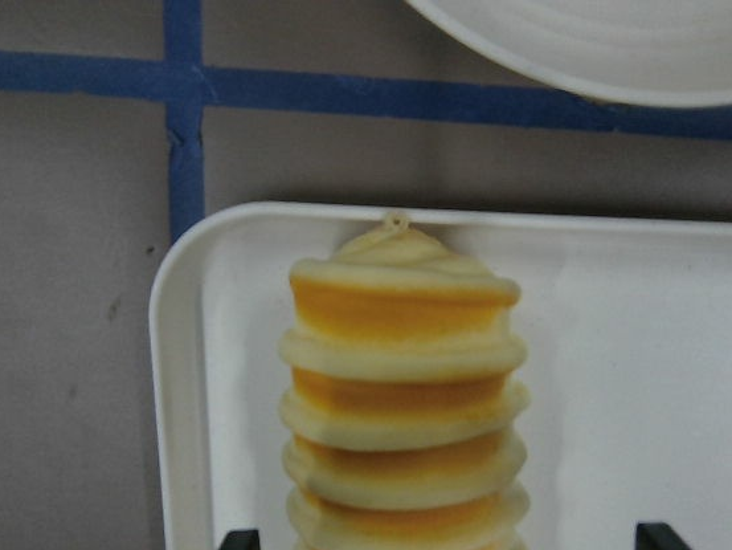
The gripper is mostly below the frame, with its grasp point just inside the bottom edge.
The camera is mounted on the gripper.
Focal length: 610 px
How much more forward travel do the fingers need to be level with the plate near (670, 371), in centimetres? About 2.6 centimetres.
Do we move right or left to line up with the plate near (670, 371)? Right.
